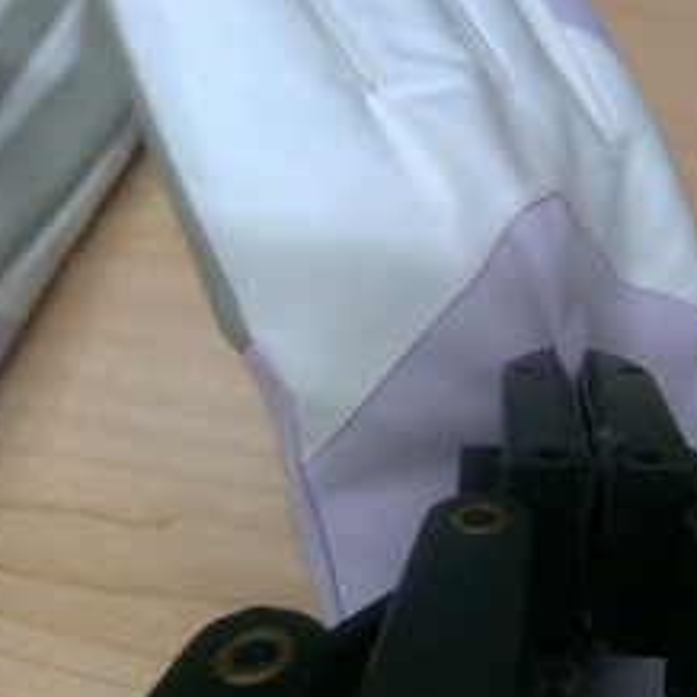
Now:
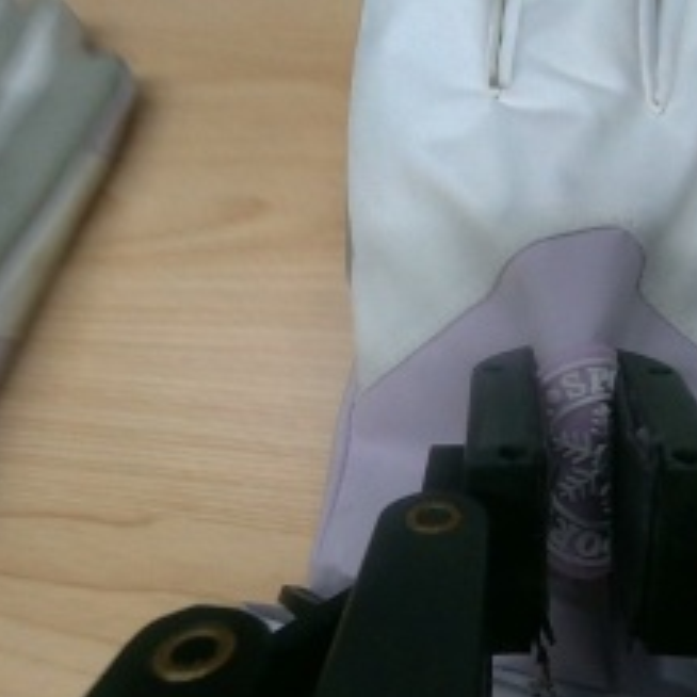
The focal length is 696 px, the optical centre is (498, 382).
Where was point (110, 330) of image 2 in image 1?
[127, 324]
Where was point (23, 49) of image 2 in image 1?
[51, 29]
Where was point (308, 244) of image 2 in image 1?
hidden
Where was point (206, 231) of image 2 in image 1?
hidden
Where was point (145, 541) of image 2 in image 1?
[161, 544]
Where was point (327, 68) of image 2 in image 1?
hidden
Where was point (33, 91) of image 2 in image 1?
[60, 72]
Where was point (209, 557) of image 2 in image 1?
[230, 564]
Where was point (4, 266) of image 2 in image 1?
[23, 248]
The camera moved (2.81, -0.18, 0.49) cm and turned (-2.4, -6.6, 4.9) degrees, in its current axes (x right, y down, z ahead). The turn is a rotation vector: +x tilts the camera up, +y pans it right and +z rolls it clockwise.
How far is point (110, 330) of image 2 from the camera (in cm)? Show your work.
Same point in image 1: (127, 324)
Lens distortion: small
With the camera's turn undone = (127, 324) rotated by (2.4, 6.6, -4.9) degrees = (219, 325)
Disparity in x = 219 - 110 = 109 px
Pixels from centre = 219 - 498 = -279 px
Depth = (focal length * move right - pixels from centre * move ahead) / disparity = (696 * 2.81 - (-279) * 0.49) / 109 = (1955.76 - (-136.71)) / 109 = 2092.47 / 109 = 19.2 cm
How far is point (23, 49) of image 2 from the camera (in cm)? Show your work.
Same point in image 1: (51, 29)
Lens distortion: small
With the camera's turn undone = (51, 29) rotated by (2.4, 6.6, -4.9) degrees = (122, 51)
Disparity in x = 122 - 23 = 99 px
Pixels from centre = 122 - 498 = -376 px
Depth = (focal length * move right - pixels from centre * move ahead) / disparity = (696 * 2.81 - (-376) * 0.49) / 99 = (1955.76 - (-184.24)) / 99 = 2140 / 99 = 21.6 cm
